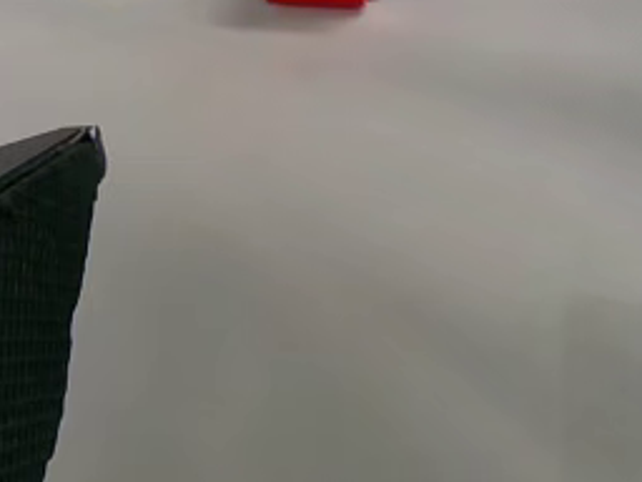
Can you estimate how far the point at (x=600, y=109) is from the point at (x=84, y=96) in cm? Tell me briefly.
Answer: The estimated distance from the point at (x=600, y=109) to the point at (x=84, y=96) is 14.4 cm.
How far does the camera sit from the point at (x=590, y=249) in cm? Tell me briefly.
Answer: The range from the camera to the point at (x=590, y=249) is 22.8 cm.
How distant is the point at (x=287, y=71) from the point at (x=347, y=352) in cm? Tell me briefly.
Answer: The distance separating the point at (x=347, y=352) and the point at (x=287, y=71) is roughly 10.0 cm.
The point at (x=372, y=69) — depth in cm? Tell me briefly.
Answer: From where the picture was taken, the point at (x=372, y=69) is about 27.9 cm away.
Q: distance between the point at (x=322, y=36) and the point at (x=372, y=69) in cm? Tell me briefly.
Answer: The Euclidean distance from the point at (x=322, y=36) to the point at (x=372, y=69) measures 2.3 cm.
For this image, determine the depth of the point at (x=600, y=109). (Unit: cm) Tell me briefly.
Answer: The estimated depth of the point at (x=600, y=109) from the camera is 26.1 cm.
